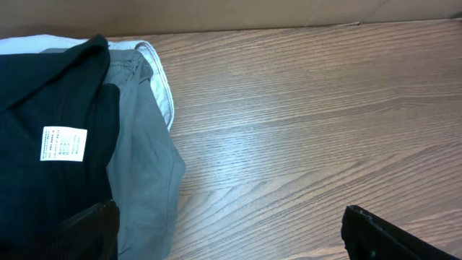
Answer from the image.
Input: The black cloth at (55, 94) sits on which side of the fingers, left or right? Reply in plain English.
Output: From what I can see, left.
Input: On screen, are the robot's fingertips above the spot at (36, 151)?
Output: No.
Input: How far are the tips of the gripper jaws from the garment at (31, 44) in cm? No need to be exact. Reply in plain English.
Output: Roughly 33 cm.
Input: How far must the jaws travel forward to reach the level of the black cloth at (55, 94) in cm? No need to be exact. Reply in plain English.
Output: Roughly 12 cm ahead of the tips.
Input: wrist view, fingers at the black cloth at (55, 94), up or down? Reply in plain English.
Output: I'd say up.
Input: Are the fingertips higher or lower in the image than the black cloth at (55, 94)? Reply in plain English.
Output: In the image, the fingertips appear lower than the black cloth at (55, 94).
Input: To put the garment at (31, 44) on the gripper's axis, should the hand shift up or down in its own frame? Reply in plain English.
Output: The gripper should go up.
